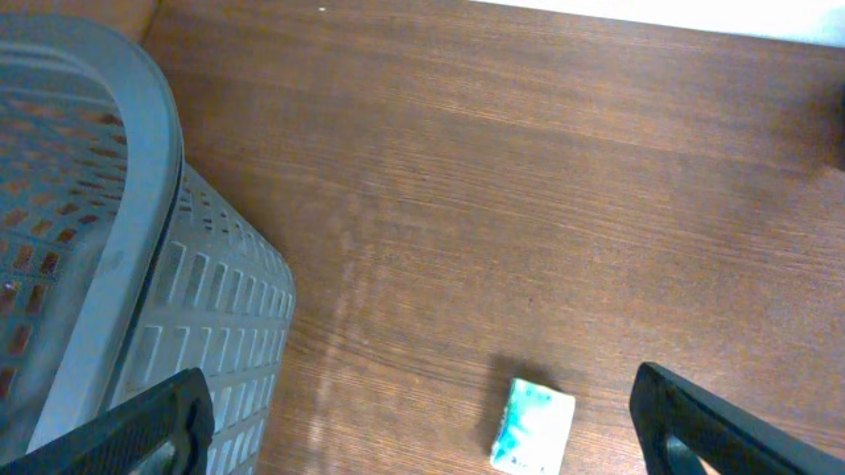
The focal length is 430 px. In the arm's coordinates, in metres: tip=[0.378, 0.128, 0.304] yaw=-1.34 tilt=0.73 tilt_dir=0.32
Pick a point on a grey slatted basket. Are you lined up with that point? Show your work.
Grey slatted basket: pixel (148, 283)
Where the gripper would land, going straight down: (451, 366)
Error right in the picture ~ -0.102 m
Error up in the picture ~ 0.032 m
Picture right, in the arm's axes = (cos(yaw), sin(yaw)) = (cos(-1.34), sin(-1.34)) = (0.229, -0.973)
Picture up, in the arm's axes = (-sin(yaw), cos(yaw)) = (0.973, 0.229)
Move = error right * picture right + error up * picture up = -0.102 * (0.229, -0.973) + 0.032 * (0.973, 0.229) = (0.008, 0.107) m
Goal = tip + move = (0.378, 0.128) + (0.008, 0.107) = (0.386, 0.235) m
Length of the move = sqrt(0.008**2 + 0.107**2) = 0.107 m
Lined up (within 0.02 m)? 0.107 >= 0.02, so no
